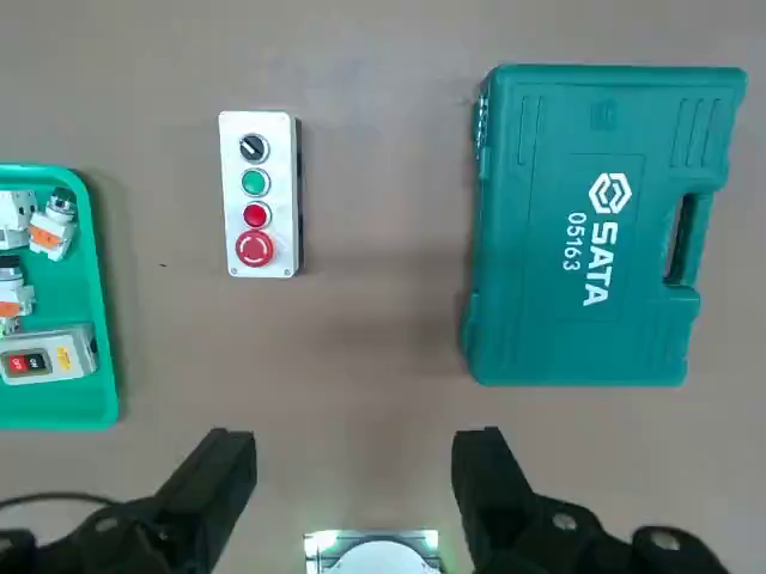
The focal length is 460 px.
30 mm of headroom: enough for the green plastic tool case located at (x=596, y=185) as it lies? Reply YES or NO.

NO

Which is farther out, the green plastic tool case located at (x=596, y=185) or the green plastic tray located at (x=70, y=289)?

the green plastic tray

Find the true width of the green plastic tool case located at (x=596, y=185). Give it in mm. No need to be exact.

roughly 259 mm

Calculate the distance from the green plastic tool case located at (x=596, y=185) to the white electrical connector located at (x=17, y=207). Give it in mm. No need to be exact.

roughly 634 mm

